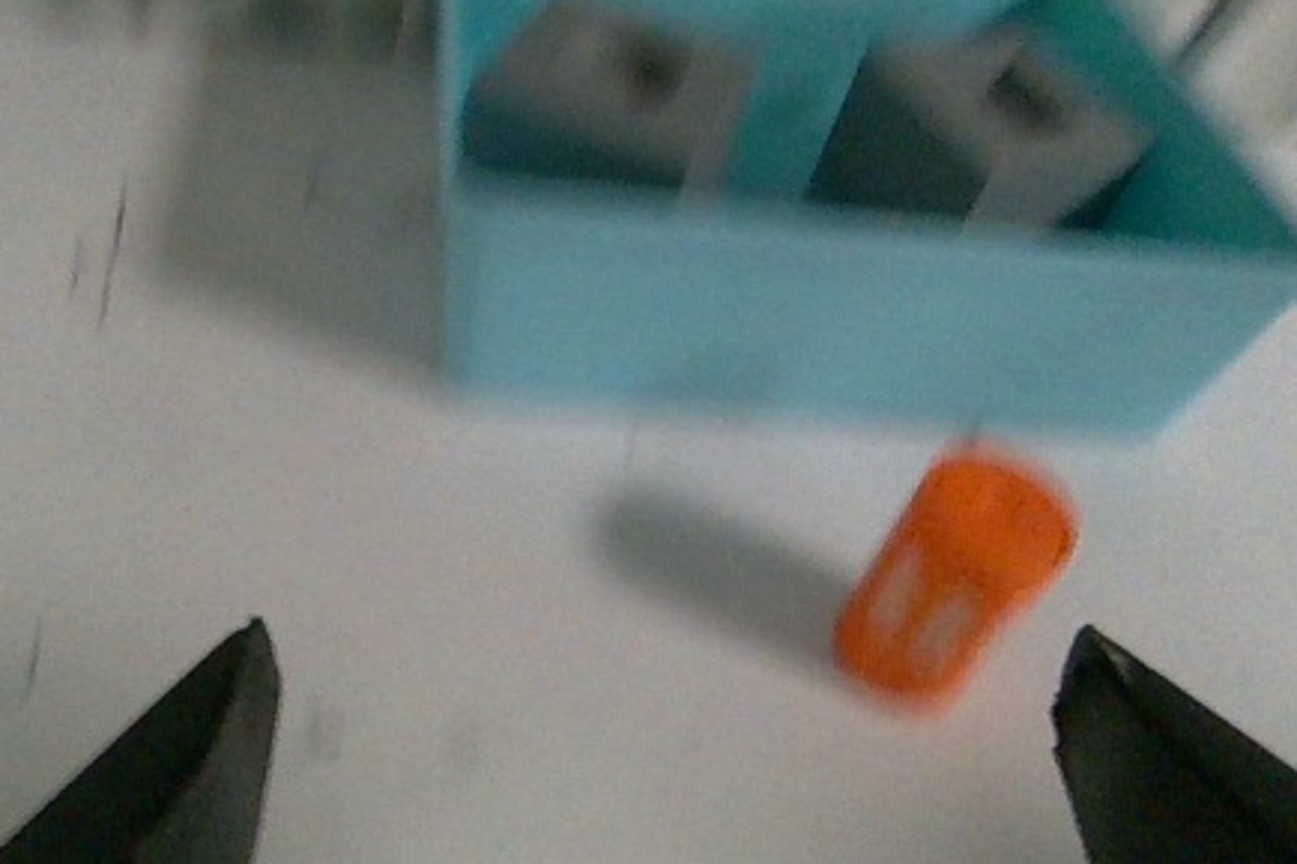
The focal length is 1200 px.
Not the length, the width: how wide is the orange cylinder located at <984, 536>? Roughly is fine. Reply in plain English.
Answer:
The orange cylinder located at <984, 536> measures 39 mm across.
what depth is the orange cylinder located at <984, 536> at
Roughly is fine. Reply in plain English.
Answer:
From the viewpoint of this photo, the orange cylinder located at <984, 536> is 319 mm away.
